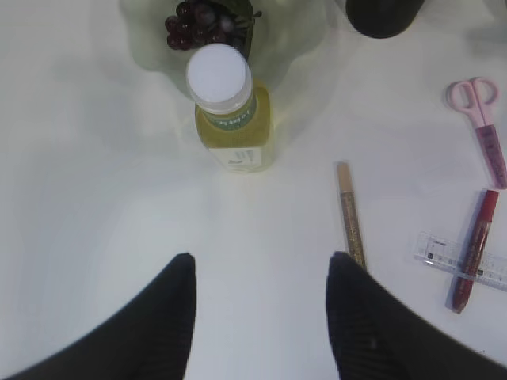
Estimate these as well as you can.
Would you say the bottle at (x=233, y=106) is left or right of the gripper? left
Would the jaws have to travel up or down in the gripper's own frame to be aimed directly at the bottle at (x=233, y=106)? up
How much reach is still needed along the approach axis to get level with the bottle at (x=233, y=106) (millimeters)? roughly 147 millimeters
